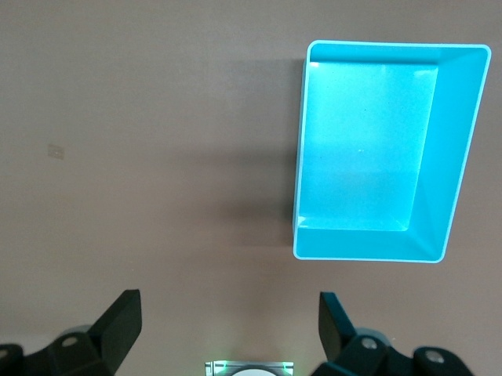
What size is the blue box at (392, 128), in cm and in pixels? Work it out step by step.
Physical size ≈ 32.0 cm
Opposite edges: (383, 260), (398, 43)
Apparent size = sqrt((398 - 383)^2 + (260 - 43)^2) = 218 px
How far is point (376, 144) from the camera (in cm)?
53.0
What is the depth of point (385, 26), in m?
0.477
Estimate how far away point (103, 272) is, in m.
0.607
